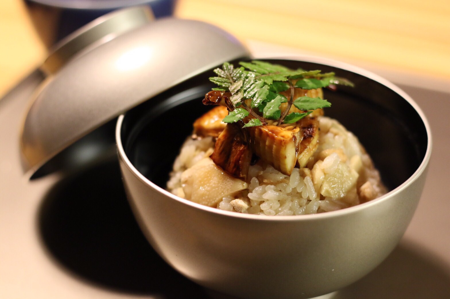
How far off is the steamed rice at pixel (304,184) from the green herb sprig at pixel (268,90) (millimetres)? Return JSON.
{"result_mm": 39}
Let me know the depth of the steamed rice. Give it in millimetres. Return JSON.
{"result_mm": 253}
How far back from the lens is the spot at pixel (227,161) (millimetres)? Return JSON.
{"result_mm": 254}
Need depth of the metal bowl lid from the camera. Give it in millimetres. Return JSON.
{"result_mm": 280}
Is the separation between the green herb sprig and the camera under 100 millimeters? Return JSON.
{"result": false}
